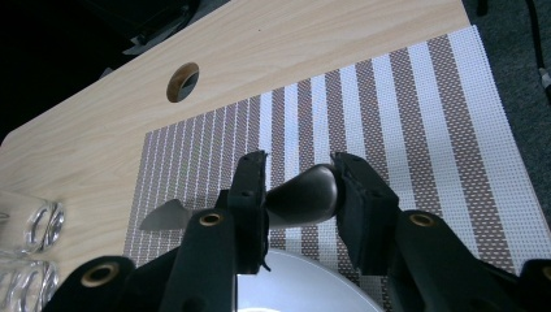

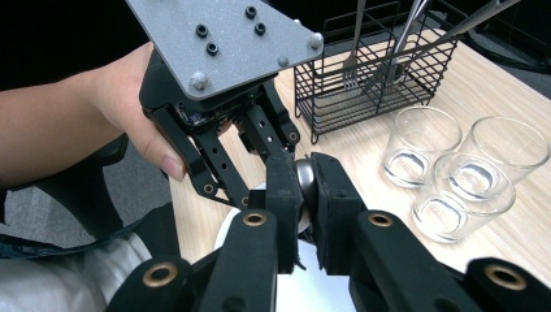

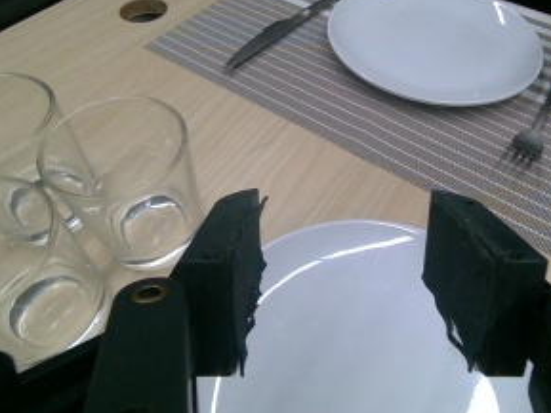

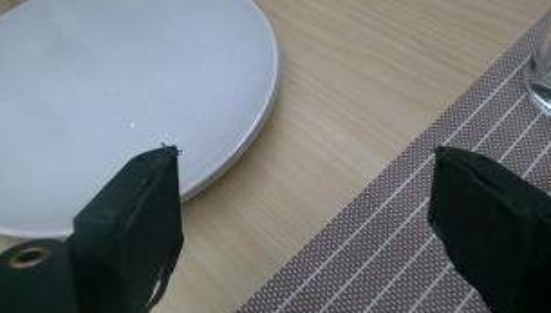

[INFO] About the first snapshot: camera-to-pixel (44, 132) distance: 478 mm.
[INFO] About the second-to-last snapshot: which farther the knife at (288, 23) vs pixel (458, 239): The knife at (288, 23).
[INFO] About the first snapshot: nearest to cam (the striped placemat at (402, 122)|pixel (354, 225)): Pixel (354, 225).
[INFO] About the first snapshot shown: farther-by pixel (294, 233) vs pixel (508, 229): 53 mm.
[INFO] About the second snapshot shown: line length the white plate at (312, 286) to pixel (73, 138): 281 mm.
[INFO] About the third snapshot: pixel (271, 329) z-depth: 236 mm.
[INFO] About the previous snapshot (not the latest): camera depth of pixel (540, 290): 71 mm.
